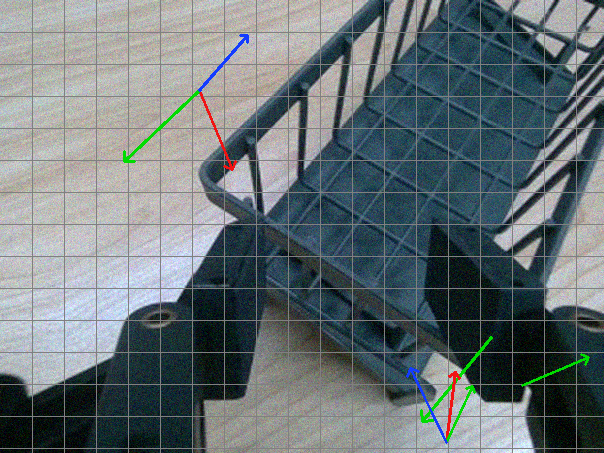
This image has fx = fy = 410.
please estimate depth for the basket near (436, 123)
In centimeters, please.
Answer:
20.2
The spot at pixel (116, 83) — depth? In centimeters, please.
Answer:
25.9
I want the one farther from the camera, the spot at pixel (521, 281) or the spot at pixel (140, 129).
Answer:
spot at pixel (140, 129)
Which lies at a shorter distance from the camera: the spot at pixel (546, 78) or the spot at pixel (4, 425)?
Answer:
spot at pixel (4, 425)
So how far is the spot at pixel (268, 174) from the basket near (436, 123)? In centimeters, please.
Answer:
9.4
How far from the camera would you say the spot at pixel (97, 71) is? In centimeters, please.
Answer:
26.4
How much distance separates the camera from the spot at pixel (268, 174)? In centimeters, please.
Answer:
23.4
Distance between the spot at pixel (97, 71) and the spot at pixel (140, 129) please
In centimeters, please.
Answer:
5.8
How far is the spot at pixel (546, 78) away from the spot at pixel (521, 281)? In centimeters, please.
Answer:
20.8
